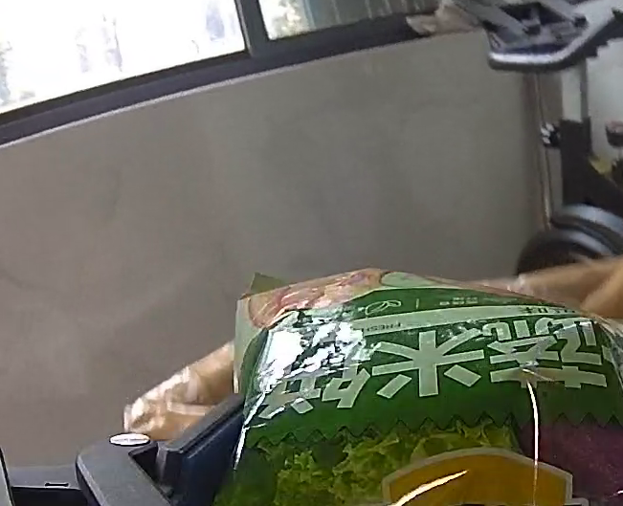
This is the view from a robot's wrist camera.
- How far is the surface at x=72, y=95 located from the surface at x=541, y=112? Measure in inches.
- 41.8 in or so.
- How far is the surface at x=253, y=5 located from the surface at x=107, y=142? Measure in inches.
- 20.4 in or so.
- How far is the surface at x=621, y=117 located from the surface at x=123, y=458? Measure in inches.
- 62.6 in or so.
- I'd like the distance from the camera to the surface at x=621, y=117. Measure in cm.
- Close to 147.4 cm.
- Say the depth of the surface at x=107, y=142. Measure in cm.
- Close to 128.5 cm.
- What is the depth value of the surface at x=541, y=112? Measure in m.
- I'd estimate 1.610 m.
